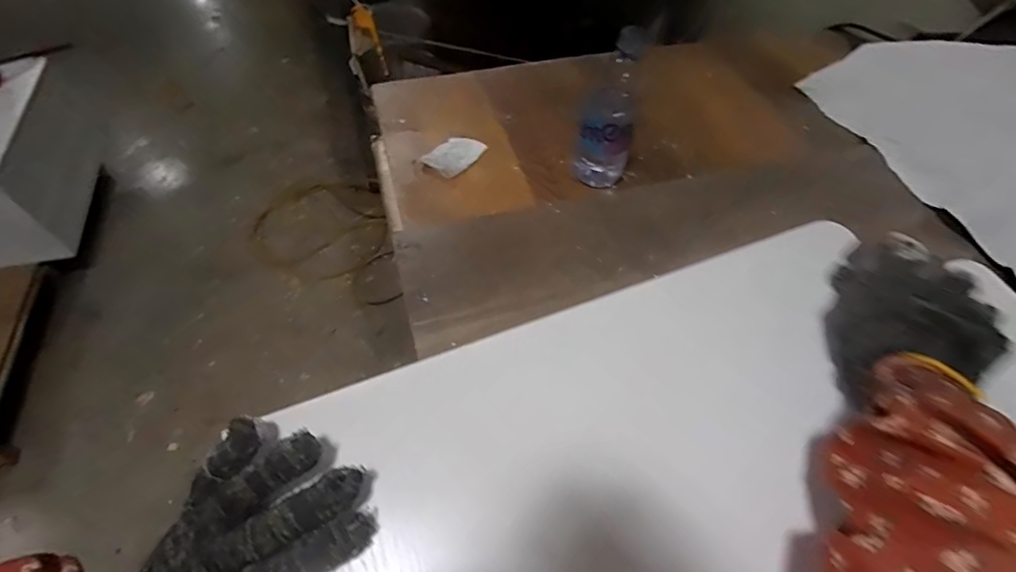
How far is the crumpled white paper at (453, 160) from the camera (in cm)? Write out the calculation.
Edges: (418, 161), (487, 147)
True size: about 9.7 cm
Size in pixels = sqrt((487 - 418)^2 + (161 - 147)^2) = 70 px
Focal length: about 450 px
Depth = focal length * true size / size in pixels = 450 * 9.7 / 70 = 62.4 cm
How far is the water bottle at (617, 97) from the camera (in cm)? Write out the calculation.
Edges: (628, 25), (595, 188)
True size: about 20.0 cm
Size in pixels = sqrt((628 - 595)^2 + (188 - 25)^2) = 166 px
Depth = focal length * true size / size in pixels = 450 * 20.0 / 166 = 54.2 cm
